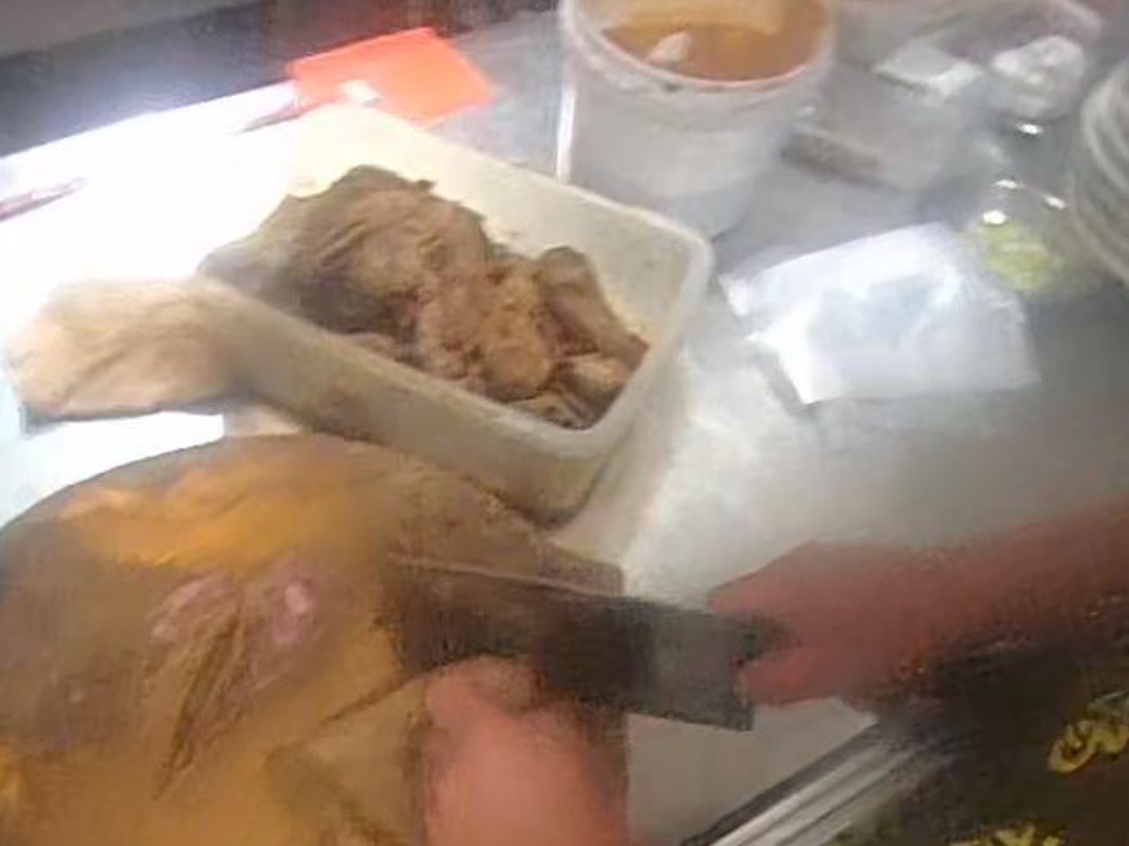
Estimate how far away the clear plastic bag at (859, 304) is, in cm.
92.0
